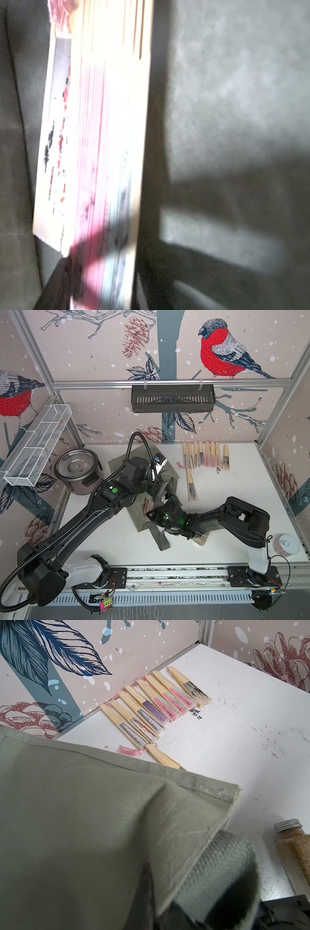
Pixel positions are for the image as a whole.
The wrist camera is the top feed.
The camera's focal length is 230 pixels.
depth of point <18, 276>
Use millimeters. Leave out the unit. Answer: 116
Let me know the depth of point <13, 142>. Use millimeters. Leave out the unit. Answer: 145
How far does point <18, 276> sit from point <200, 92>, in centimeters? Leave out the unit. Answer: 12.9
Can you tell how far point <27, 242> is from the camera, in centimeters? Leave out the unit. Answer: 12.7
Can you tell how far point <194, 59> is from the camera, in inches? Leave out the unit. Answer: 3.1
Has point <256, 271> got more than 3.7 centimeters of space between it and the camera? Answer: yes
